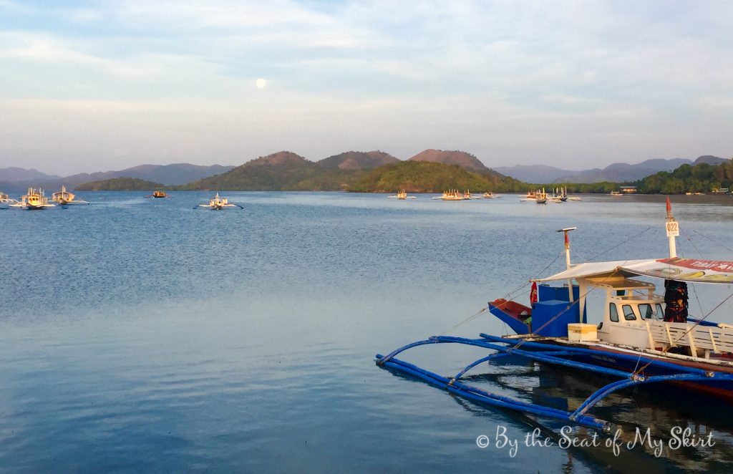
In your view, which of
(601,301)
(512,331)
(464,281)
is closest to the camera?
(512,331)

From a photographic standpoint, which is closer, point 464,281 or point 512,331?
point 512,331

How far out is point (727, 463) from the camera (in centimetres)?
1842

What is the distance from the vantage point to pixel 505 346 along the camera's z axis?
29016 mm

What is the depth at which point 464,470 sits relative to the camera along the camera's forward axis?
722 inches

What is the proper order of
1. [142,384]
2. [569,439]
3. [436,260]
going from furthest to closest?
[436,260]
[142,384]
[569,439]

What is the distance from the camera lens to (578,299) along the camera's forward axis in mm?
28125

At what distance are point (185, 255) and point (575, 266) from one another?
1862 inches

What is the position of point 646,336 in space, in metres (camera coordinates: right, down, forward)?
(10.62, 3.79, 25.20)

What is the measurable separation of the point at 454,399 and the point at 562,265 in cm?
3706

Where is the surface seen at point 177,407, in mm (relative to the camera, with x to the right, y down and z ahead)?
(-6433, 5823, 22672)

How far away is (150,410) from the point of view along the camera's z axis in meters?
22.4

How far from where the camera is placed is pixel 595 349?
83.8 feet

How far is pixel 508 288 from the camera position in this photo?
152 ft

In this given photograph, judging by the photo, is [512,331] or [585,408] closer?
[585,408]

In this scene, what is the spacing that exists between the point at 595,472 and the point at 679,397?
757cm

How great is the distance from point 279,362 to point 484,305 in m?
16.4

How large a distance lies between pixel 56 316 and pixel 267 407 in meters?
19.5

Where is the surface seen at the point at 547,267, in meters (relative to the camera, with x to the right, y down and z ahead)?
(15.53, 2.61, 57.12)

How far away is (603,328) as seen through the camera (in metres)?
26.9

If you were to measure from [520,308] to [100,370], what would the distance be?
19.4 m

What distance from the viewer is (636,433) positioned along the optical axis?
20891 mm
